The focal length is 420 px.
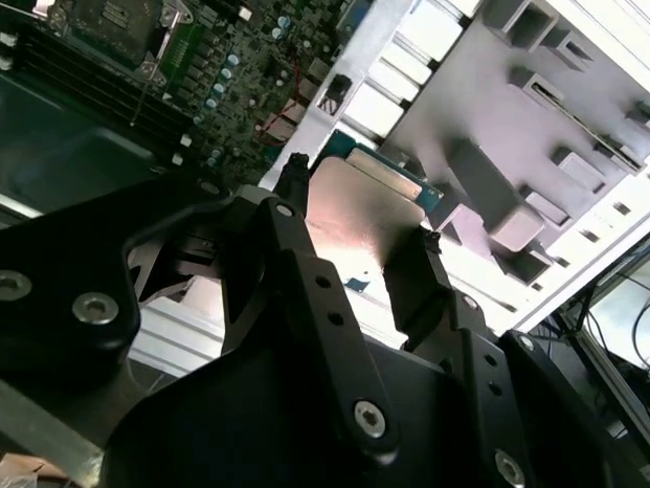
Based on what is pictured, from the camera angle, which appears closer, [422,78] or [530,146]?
[422,78]

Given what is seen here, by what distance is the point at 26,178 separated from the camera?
0.921 feet

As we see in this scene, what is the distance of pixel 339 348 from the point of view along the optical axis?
0.07 meters

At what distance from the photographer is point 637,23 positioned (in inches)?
13.18

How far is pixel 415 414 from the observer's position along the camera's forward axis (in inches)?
2.95

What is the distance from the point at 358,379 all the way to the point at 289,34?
319 millimetres

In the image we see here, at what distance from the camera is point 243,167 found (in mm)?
384

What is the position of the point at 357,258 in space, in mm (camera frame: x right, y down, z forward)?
(12, 5, 155)

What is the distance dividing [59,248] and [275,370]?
0.139 ft

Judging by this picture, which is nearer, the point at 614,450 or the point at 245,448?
the point at 245,448

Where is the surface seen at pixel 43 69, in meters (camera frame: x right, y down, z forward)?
(-0.231, -0.143, 0.337)

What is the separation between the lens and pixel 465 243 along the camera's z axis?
0.45 m

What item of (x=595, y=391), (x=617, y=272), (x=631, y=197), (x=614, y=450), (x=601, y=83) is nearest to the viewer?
(x=614, y=450)

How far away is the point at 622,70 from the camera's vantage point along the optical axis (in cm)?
35.1

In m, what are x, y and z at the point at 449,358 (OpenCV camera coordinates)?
(0.029, 0.027, 0.097)

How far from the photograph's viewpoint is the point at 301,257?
0.294 ft

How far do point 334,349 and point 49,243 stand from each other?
0.05 meters

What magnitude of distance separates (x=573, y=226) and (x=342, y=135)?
0.40 metres

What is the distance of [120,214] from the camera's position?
0.08 m

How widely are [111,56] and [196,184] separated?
0.30 metres

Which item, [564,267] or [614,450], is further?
[564,267]

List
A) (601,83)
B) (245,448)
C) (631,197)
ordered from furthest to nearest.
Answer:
1. (631,197)
2. (601,83)
3. (245,448)

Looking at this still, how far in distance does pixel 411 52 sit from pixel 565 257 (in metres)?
0.28
